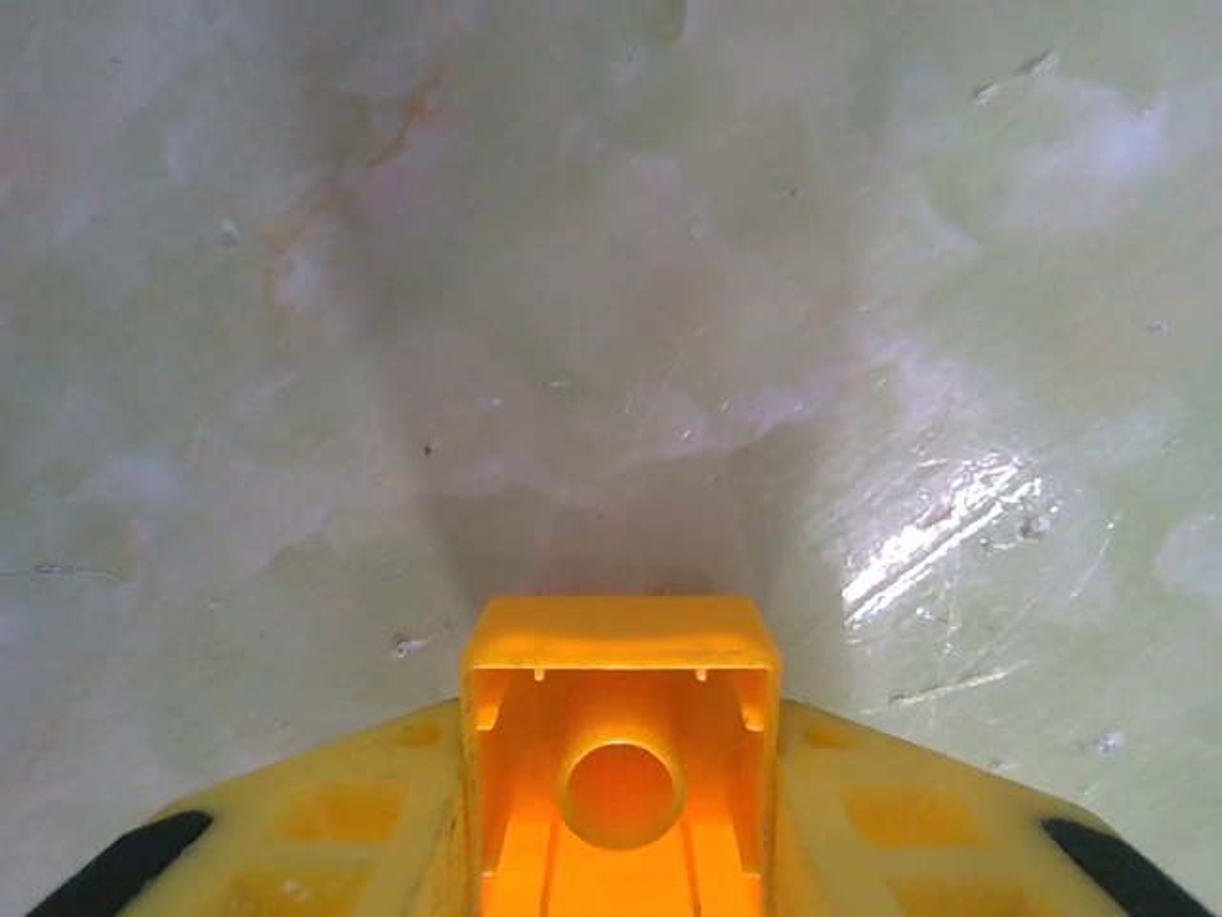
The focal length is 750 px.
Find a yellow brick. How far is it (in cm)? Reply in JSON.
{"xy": [623, 763], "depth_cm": 7.8}
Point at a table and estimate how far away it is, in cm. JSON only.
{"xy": [571, 287], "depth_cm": 9.2}
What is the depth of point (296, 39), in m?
0.088
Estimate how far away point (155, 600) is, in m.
0.097
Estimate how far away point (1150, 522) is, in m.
0.095
